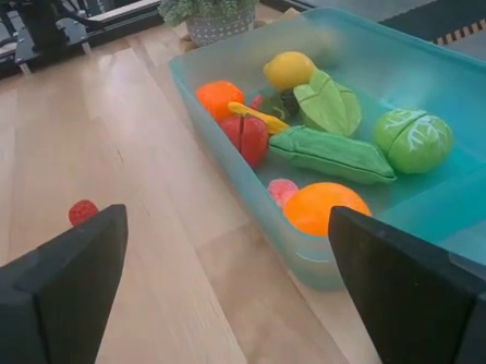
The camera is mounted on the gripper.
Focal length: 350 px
To tow the green pod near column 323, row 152 closer to the centre of the photo, which side of it should the rope be tied to, right or left? Return JSON. -> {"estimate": "left"}
Measured horizontally, which side edge of the photo is a shorter distance from the green pod: right or left? Return JSON. -> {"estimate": "right"}
If the camera were rotated 180 degrees about its viewing axis, would the lemon appear to the right of the gripper? Return JSON. -> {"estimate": "no"}
